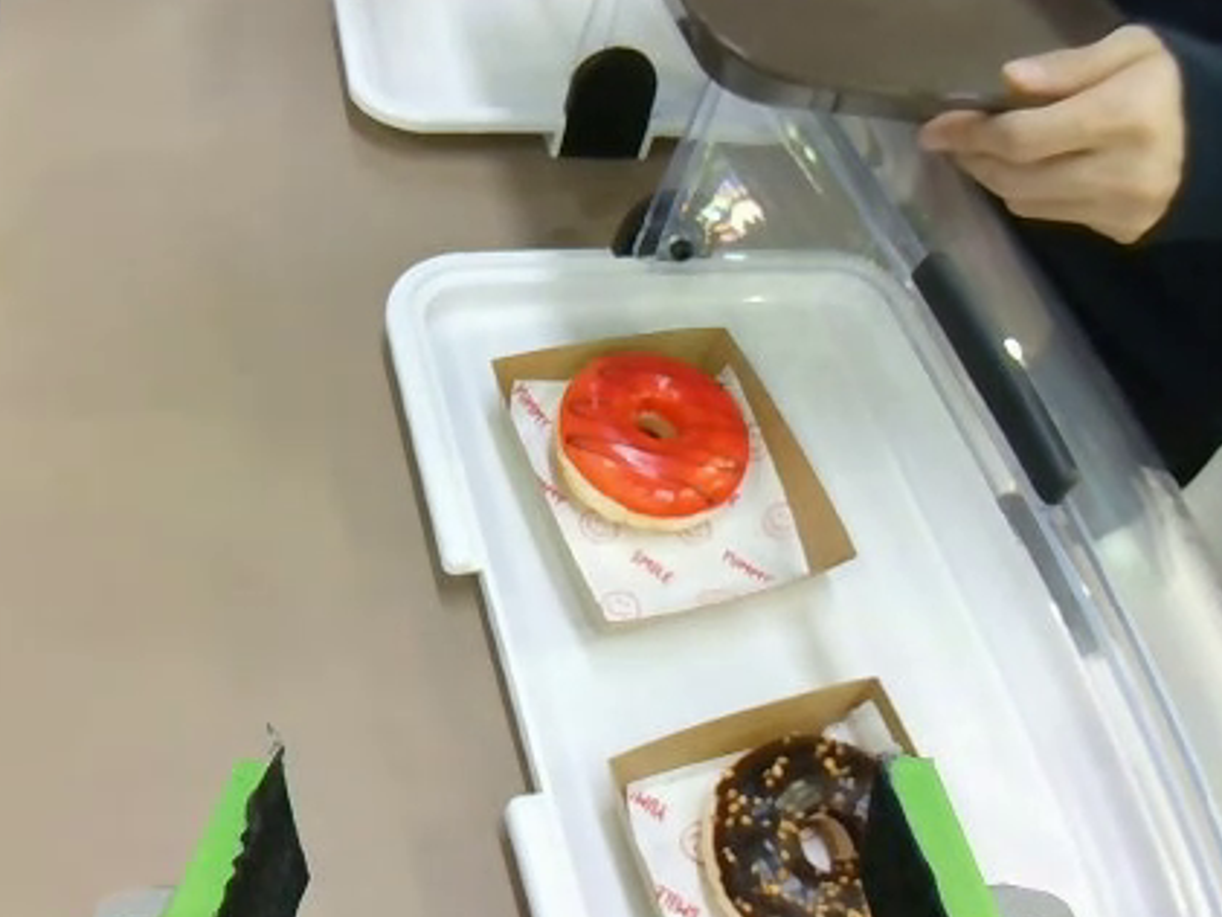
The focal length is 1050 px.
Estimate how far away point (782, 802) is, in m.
0.387
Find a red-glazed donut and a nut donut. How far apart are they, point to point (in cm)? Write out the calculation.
Red-glazed donut: at (651, 430), depth ≈ 47.8 cm
Nut donut: at (799, 787), depth ≈ 39.1 cm
Offset in the image plane ≈ 15.2 cm
Depth offset = 47.8 - 39.1 = 8.7 cm
Total distance = √(offset in the image plane² + depth offset²) = √(15.2² + 8.7²) = 17.5 cm
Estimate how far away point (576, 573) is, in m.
0.446
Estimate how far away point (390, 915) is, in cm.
36.6
